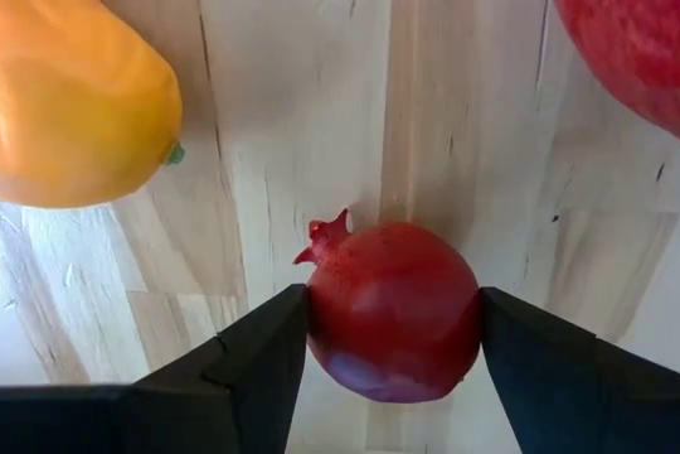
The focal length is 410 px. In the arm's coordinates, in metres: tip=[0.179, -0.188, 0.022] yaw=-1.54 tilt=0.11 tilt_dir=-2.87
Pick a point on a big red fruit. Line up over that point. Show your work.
Big red fruit: at (668, 63)
Where the gripper would land: (394, 301)
Gap right in the picture ≈ 0.028 m
Gap up in the picture ≈ 0.062 m
Picture right, in the arm's axes = (cos(yaw), sin(yaw)) = (cos(-1.54), sin(-1.54)) = (0.031, -1.000)
Picture up, in the arm's axes = (-sin(yaw), cos(yaw)) = (1.000, 0.031)
Move = gap right × picture right + gap up × picture up = 0.028 × (0.031, -1.000) + 0.062 × (1.000, 0.031) = (0.063, -0.026) m
New position = tip + move = (0.179, -0.188) + (0.063, -0.026) = (0.242, -0.214) m
Length of the move = √(0.063² + (-0.026)²) = 0.068 m
Lined up to begin with (within 0.02 m)? 0.068 ≥ 0.02, so no
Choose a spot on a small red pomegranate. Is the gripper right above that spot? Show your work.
Small red pomegranate: at (392, 312)
Where the gripper would land: (394, 301)
Gap right in the picture ≈ -0.003 m
Gap up in the picture ≈ 0.008 m (measured parallel to the ground, though from here the point appears below the landing spot)
Picture right, in the arm's axes = (cos(yaw), sin(yaw)) = (cos(-1.54), sin(-1.54)) = (0.031, -1.000)
Picture up, in the arm's axes = (-sin(yaw), cos(yaw)) = (1.000, 0.031)
Move = gap right × picture right + gap up × picture up = -0.003 × (0.031, -1.000) + 0.008 × (1.000, 0.031) = (0.008, 0.003) m
New position = tip + move = (0.179, -0.188) + (0.008, 0.003) = (0.187, -0.185) m
Length of the move = √(0.008² + 0.003²) = 0.009 m
Lined up (within 0.02 m)? 0.009 < 0.02, so yes
